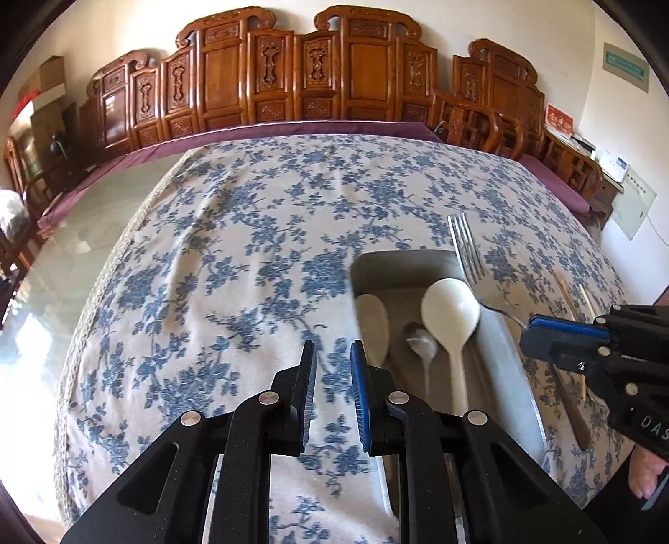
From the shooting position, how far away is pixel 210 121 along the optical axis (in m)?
0.98

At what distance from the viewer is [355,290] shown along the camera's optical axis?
8.49 inches

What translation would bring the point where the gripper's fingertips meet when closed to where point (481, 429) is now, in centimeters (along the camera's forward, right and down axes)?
(-7.2, 4.4, 0.8)

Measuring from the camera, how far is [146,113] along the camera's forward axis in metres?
0.86

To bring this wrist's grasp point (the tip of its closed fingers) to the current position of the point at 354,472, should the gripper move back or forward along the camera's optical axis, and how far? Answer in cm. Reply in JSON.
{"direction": "forward", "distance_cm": 1.9}

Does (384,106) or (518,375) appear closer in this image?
(518,375)

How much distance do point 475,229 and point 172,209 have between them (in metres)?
0.48

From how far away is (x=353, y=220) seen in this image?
13.02 inches

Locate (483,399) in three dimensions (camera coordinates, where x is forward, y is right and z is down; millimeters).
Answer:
(184, 132, 102)

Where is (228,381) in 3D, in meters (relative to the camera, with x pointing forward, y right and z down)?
(0.191, -0.088, 0.081)

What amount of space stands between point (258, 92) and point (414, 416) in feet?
4.37

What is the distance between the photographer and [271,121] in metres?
1.03

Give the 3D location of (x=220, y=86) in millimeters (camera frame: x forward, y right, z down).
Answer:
(875, -545, -955)

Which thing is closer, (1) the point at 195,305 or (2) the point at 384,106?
(1) the point at 195,305

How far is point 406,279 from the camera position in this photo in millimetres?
240

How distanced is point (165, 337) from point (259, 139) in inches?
20.48

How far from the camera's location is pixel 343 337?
0.22 metres

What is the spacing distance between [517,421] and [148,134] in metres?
1.67

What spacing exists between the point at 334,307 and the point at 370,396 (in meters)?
0.16

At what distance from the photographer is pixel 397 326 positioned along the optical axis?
22.8 cm

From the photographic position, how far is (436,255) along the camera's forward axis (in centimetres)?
22.3

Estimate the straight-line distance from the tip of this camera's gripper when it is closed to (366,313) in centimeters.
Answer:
8.9

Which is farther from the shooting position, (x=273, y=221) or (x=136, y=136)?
(x=136, y=136)

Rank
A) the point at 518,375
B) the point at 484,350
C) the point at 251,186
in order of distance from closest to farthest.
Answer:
the point at 518,375 → the point at 484,350 → the point at 251,186

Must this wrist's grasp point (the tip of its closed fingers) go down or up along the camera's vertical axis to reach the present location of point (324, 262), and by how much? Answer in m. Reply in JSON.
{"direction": "up", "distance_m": 0.059}

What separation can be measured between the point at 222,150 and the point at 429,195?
46.1 centimetres

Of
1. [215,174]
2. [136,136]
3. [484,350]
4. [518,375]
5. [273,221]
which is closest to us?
[518,375]
